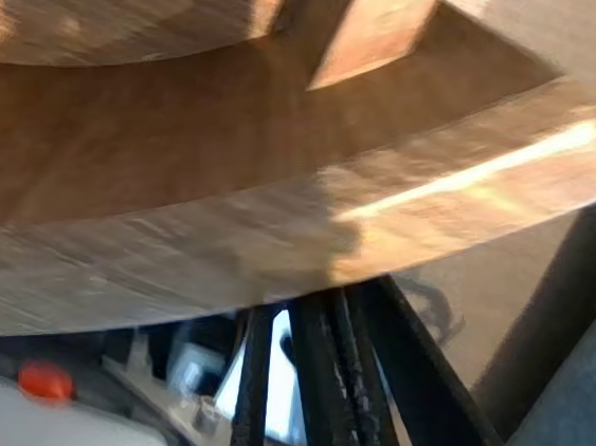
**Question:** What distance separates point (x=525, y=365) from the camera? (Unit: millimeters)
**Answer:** About 892 millimeters

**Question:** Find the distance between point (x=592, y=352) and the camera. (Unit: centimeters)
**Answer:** About 73.4 centimeters

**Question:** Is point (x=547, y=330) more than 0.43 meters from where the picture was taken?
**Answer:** Yep

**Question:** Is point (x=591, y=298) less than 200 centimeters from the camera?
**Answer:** Yep

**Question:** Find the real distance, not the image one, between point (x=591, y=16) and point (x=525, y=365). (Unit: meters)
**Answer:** About 0.448 meters

